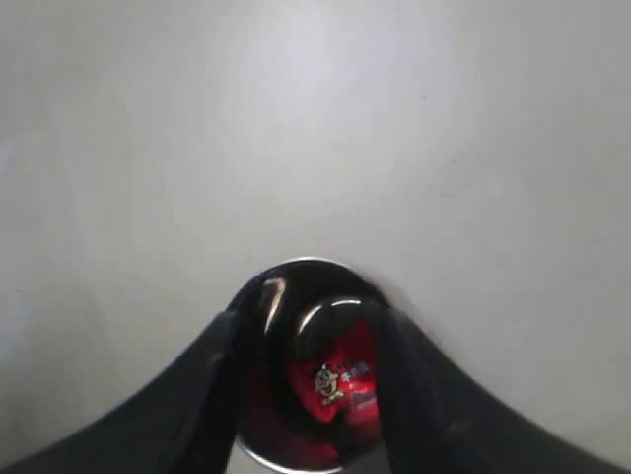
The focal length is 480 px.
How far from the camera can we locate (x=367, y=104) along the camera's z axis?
252 millimetres

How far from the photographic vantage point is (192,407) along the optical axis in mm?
75

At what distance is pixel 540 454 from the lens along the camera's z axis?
0.063 metres

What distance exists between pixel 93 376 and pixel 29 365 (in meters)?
0.044

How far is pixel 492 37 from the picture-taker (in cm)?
23.9

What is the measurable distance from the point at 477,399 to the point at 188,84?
255 mm

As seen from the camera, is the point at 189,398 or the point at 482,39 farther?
the point at 482,39

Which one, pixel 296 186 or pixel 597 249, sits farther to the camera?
pixel 296 186

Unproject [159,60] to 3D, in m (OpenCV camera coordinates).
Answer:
(-0.094, -0.095, 0.299)

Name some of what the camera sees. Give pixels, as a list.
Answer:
- red candies [330, 380]

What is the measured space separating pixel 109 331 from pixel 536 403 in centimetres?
21.4

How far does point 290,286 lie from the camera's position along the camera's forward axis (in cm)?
17.3

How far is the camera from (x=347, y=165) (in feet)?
0.813

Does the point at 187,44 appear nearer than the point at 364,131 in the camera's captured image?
No

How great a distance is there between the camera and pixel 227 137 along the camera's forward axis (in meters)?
0.272

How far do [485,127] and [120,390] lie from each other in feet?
0.746

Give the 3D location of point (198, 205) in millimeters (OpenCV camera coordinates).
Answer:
(-64, -6, 268)

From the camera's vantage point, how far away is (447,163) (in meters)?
0.233
